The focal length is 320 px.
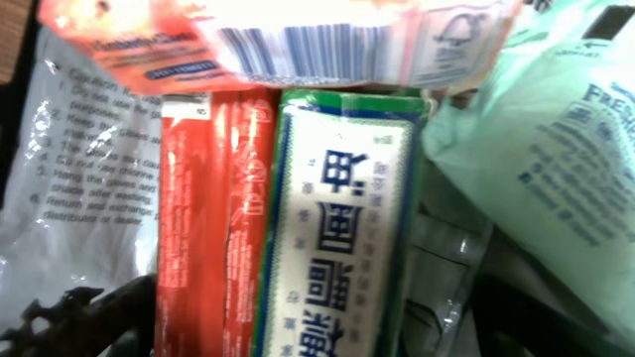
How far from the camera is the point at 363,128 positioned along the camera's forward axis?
5.8 centimetres

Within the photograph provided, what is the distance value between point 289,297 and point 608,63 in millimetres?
71

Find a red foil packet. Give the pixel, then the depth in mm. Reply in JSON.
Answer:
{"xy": [207, 228], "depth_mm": 75}

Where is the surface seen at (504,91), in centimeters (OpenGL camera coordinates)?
(3.5, 1.7, -6.1)

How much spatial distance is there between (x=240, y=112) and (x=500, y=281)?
0.080m

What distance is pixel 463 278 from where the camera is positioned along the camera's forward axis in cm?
8.3

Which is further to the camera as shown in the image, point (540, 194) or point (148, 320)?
point (148, 320)

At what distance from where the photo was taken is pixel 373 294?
6.0 cm

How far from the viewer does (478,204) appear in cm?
6.2

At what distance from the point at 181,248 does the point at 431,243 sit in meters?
0.061

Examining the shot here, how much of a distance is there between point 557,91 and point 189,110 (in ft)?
0.242

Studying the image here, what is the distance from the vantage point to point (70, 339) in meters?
0.064

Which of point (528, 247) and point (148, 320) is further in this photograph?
point (148, 320)

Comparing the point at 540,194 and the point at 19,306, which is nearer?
the point at 540,194

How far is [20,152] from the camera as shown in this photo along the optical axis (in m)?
0.077

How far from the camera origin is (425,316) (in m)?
0.083

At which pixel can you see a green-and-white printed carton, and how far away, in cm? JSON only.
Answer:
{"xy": [337, 228], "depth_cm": 6.0}

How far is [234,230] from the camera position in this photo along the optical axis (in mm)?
72

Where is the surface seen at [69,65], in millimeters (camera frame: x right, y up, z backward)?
(-64, 29, -82)
